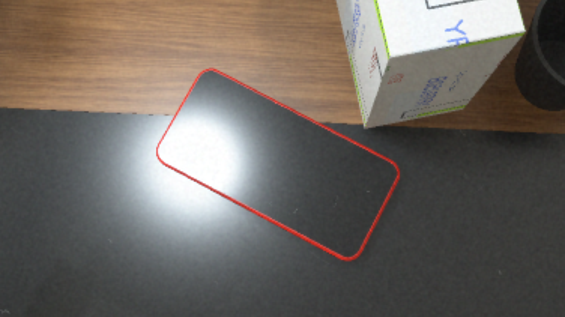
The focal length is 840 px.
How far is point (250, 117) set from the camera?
0.570 m

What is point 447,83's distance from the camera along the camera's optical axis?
1.602ft

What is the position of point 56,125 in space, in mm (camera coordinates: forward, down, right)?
(581, -23, -154)

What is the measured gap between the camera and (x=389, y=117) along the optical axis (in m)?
0.554

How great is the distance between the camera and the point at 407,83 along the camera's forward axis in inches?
18.48

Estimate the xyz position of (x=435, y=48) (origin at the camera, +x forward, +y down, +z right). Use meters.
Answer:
(0.410, -0.054, 0.076)

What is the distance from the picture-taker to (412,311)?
21.78 inches

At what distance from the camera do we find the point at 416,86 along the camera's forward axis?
0.481 m

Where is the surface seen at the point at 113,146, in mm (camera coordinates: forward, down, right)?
(578, -8, -115)

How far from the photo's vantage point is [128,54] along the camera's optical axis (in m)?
0.588

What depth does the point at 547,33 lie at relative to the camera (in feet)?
1.862

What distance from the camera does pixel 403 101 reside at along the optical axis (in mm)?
513
